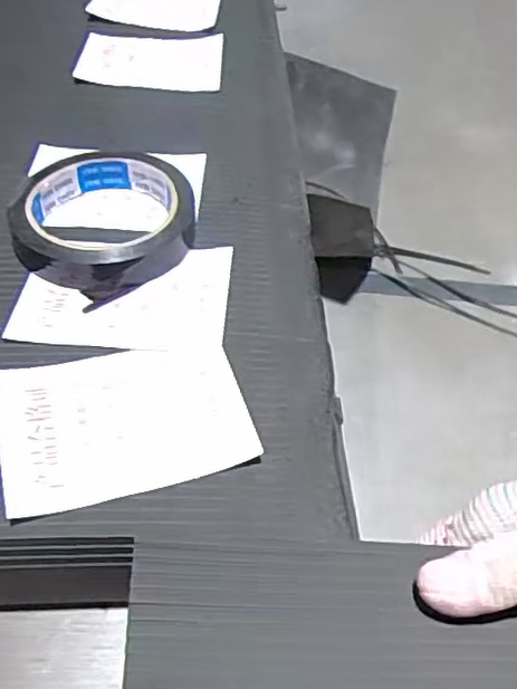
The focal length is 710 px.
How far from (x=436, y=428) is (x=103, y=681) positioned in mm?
1135

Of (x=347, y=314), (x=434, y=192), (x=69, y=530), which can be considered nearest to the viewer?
(x=69, y=530)

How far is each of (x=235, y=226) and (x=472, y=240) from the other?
1.417 meters

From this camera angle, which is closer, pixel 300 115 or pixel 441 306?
pixel 441 306

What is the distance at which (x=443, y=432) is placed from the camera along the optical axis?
1.354 metres

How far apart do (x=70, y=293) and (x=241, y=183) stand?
5.32 inches

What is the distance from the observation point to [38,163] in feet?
1.503

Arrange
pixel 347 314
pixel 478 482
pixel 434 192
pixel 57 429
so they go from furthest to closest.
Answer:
pixel 434 192 > pixel 347 314 > pixel 478 482 > pixel 57 429

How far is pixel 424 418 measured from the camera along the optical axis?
4.515 feet

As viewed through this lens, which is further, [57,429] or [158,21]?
[158,21]

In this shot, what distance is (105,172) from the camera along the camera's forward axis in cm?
41.8

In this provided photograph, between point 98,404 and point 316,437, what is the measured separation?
0.324ft

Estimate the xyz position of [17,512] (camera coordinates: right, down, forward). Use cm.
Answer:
(-9.4, 6.5, 27.8)

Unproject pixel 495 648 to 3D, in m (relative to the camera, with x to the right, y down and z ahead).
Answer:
(0.085, 0.109, 0.255)

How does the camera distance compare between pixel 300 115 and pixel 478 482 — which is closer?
pixel 478 482

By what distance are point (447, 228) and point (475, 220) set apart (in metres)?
0.083

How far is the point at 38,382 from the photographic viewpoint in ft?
1.062

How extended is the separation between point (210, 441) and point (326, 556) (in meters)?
0.070

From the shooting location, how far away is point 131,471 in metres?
0.297

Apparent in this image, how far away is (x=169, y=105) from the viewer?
50.7 centimetres

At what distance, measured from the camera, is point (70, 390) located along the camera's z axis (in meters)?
0.323

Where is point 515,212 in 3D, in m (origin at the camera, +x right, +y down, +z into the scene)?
(0.653, -0.335, 1.786)

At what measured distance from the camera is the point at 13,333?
0.345 metres
